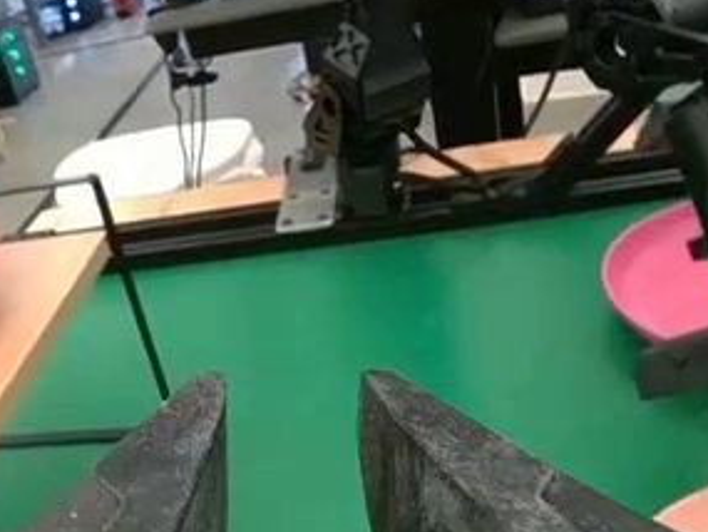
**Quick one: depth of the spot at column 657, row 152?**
Roughly 71.3 centimeters from the viewpoint.

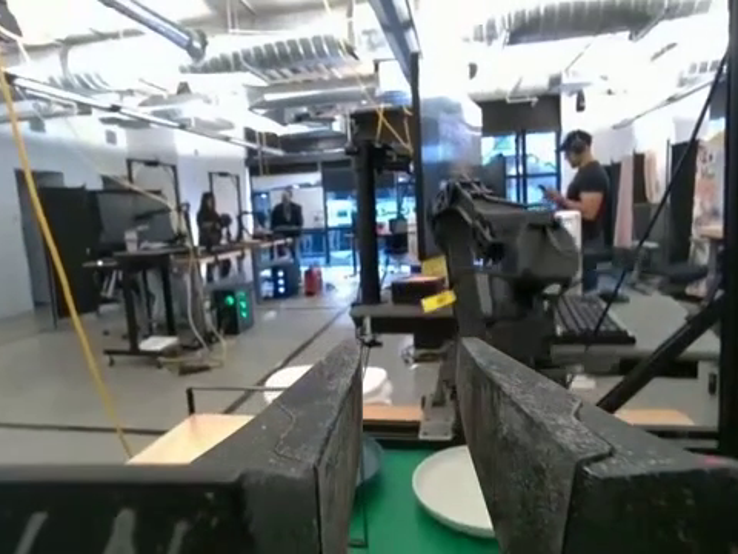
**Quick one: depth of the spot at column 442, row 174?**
Roughly 114.9 centimeters from the viewpoint.

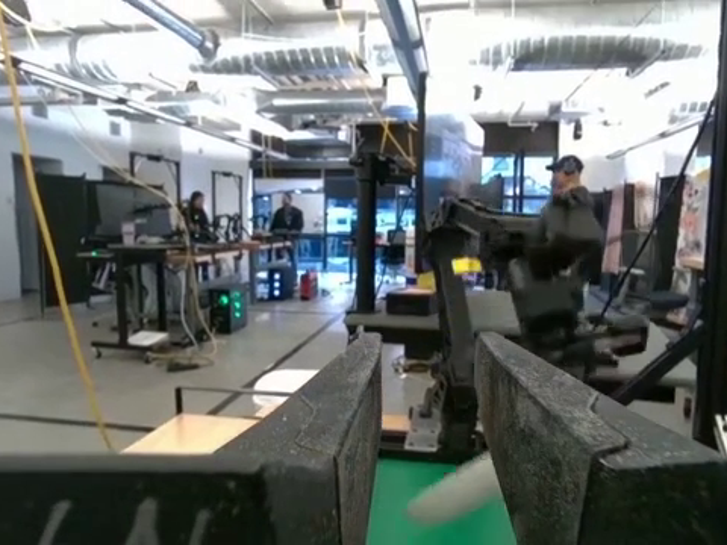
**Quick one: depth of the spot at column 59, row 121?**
Roughly 551.3 centimeters from the viewpoint.

